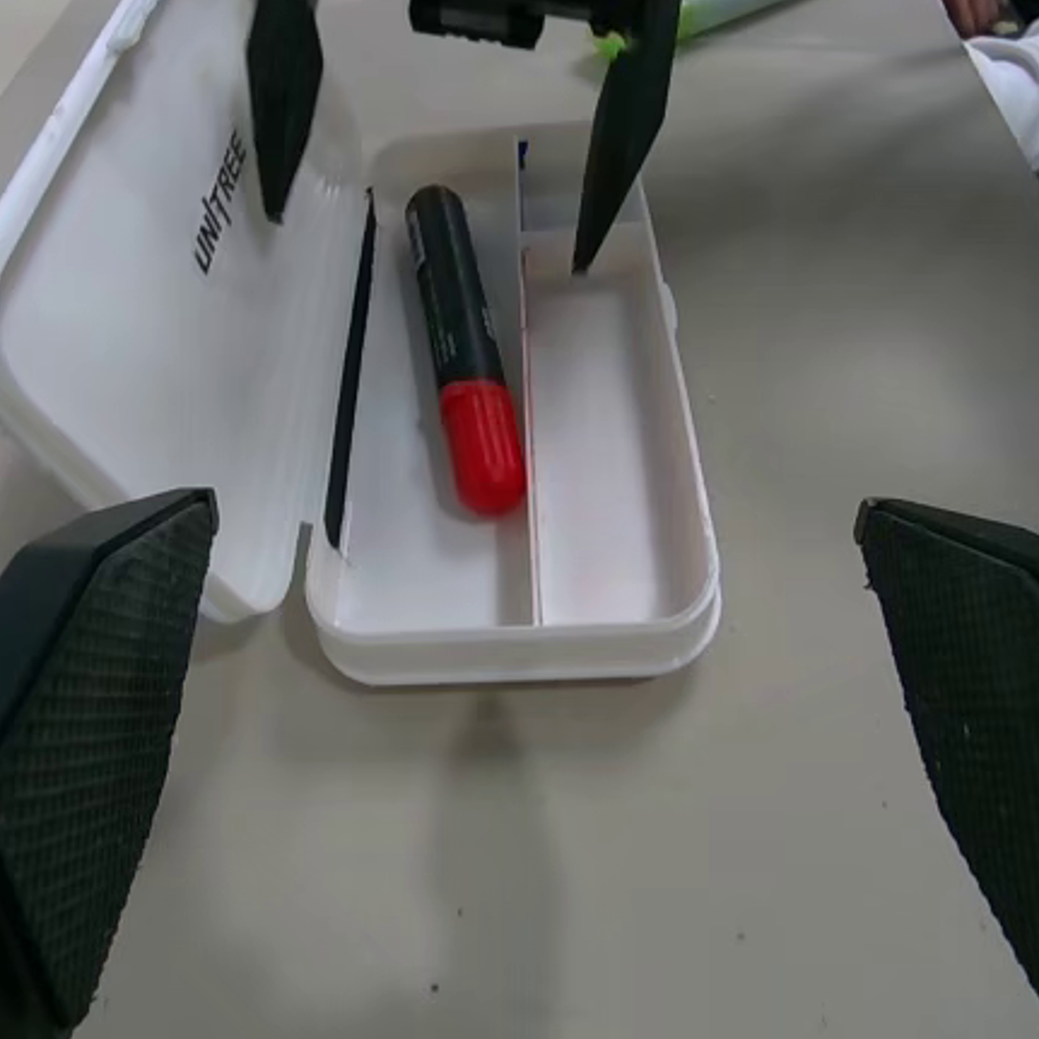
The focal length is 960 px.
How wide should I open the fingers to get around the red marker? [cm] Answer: 1.6 cm
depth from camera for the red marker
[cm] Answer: 23.3 cm
